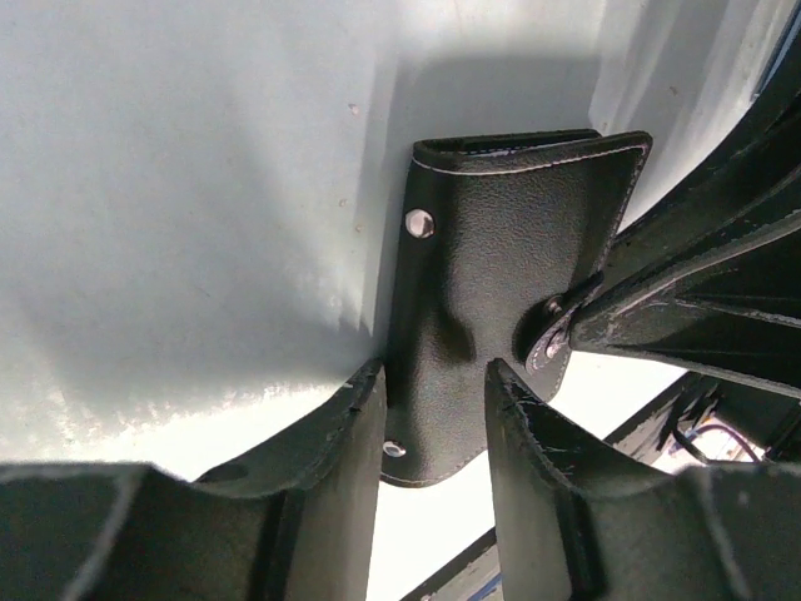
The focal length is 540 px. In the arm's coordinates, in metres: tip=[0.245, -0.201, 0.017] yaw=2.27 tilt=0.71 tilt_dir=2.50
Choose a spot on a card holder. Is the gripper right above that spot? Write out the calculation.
Card holder: pixel (506, 238)
Where the gripper would land: (433, 370)
Gap right in the picture ~ 0.021 m
Gap up in the picture ~ 0.036 m
Picture right, in the arm's axes = (cos(yaw), sin(yaw)) = (cos(2.27), sin(2.27)) = (-0.644, 0.765)
Picture up, in the arm's axes = (-sin(yaw), cos(yaw)) = (-0.765, -0.644)
Move = gap right * picture right + gap up * picture up = 0.021 * (-0.644, 0.765) + 0.036 * (-0.765, -0.644) = (-0.041, -0.007) m
Target = tip + move = (0.245, -0.201) + (-0.041, -0.007) = (0.204, -0.208) m
Length of the move = sqrt((-0.041)**2 + (-0.007)**2) = 0.042 m
Lined up (within 0.02 m)? 0.042 >= 0.02, so no
